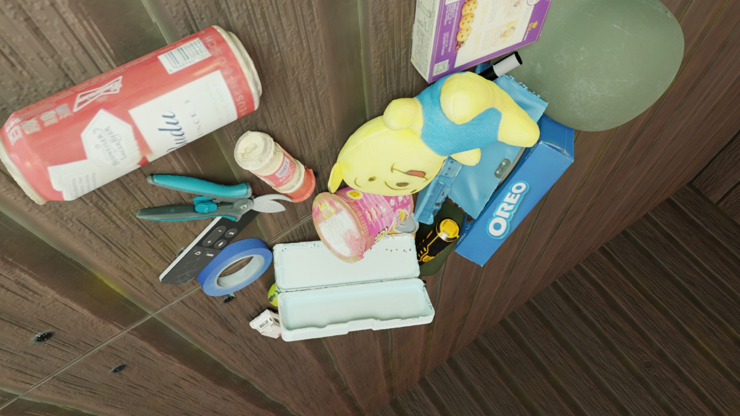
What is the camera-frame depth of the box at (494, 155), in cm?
72.0
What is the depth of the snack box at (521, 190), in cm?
84.2
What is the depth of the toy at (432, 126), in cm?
59.7
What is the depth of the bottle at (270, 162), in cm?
54.2
